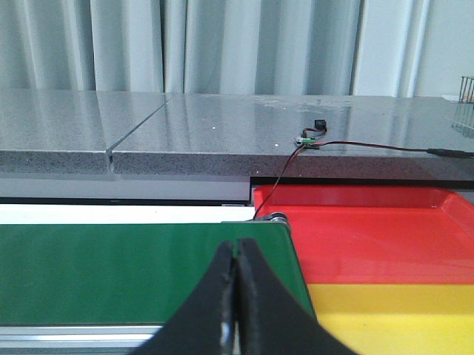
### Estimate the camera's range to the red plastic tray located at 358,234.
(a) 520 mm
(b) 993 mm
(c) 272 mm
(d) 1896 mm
a

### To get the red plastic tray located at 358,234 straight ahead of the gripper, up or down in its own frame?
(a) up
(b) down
b

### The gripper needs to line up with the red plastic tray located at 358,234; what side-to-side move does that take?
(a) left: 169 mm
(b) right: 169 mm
b

